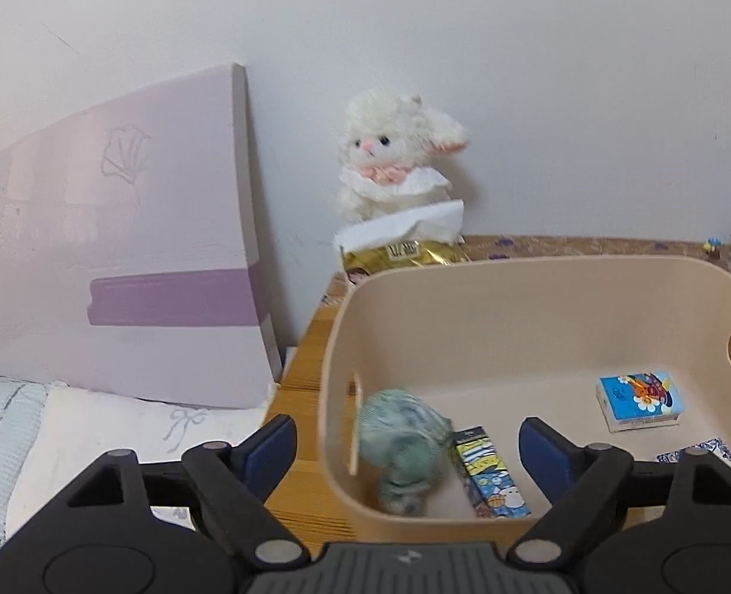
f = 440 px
| the white plush lamb near <394, 166> distance to camera | 504 millimeters |
| closer one (the beige plastic bin near <527, 280>, the gold tissue pack near <403, 252>) | the beige plastic bin |
| the pink headboard panel near <101, 249> depth estimate | 665 millimeters |
| the white plush lamb near <394, 166> to the beige plastic bin near <527, 280> dist | 255 millimeters |
| greater camera distance (the small colourful box near <489, 481>, pixel <441, 305>) | pixel <441, 305> |
